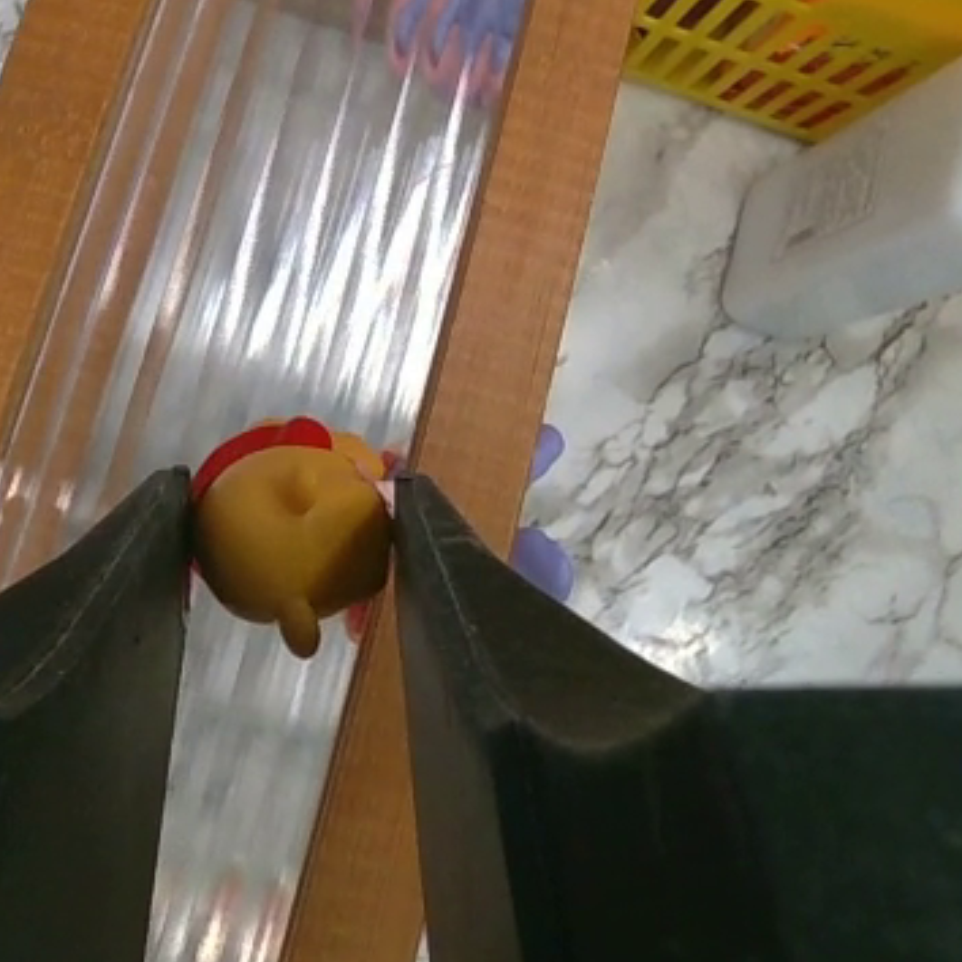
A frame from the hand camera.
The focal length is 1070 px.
[request] how far the orange toy from gripper fingers
[reply] 13 millimeters
